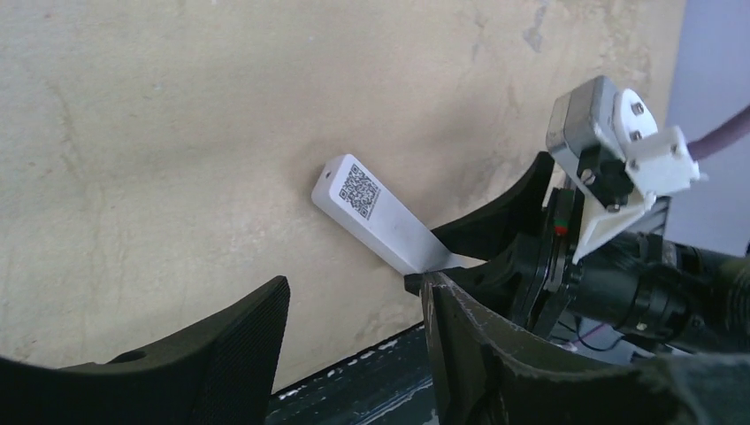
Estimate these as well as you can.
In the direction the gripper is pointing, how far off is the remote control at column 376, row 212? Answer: About 0.088 metres
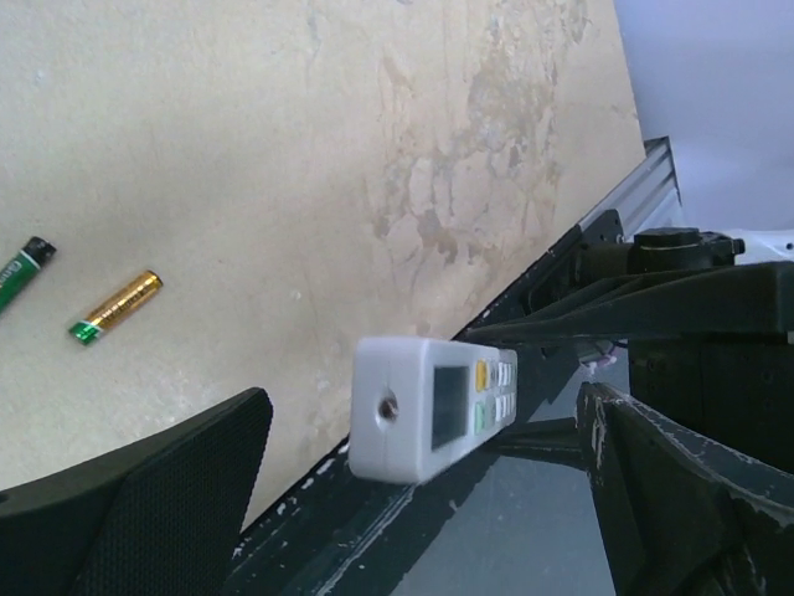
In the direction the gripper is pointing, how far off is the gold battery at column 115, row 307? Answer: About 0.078 metres
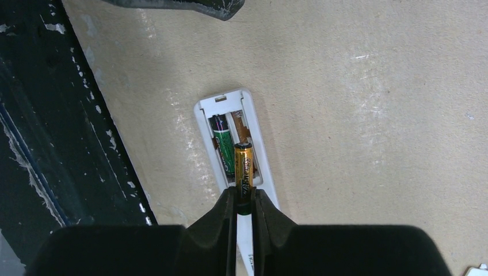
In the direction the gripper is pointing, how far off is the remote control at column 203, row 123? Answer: About 0.028 metres
